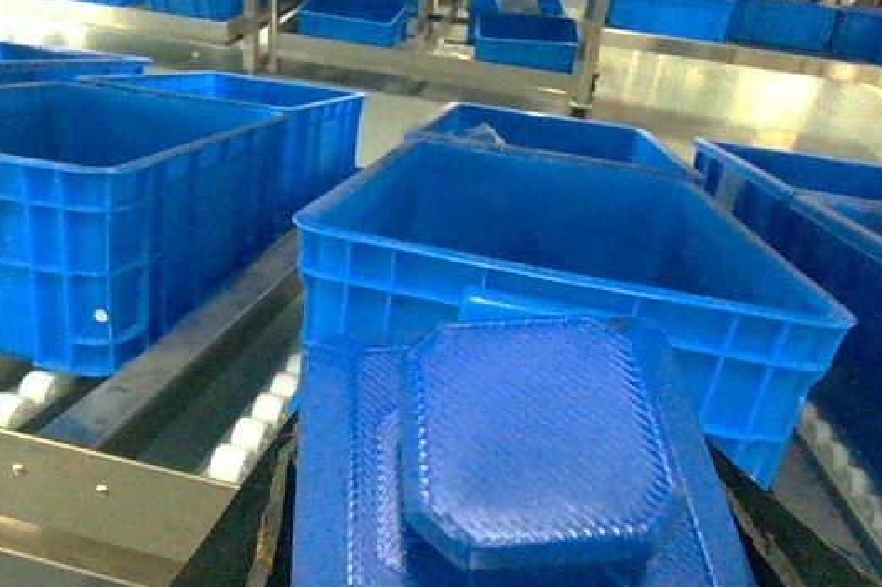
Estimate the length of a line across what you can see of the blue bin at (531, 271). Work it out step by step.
Physical size ≈ 31.5 cm
Edges: (315, 203), (826, 365)
Size in the image = √((826 - 315)² + (365 - 203)²) = 536 px
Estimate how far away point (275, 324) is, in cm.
68.5
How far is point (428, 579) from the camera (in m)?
0.062
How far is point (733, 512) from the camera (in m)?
0.073
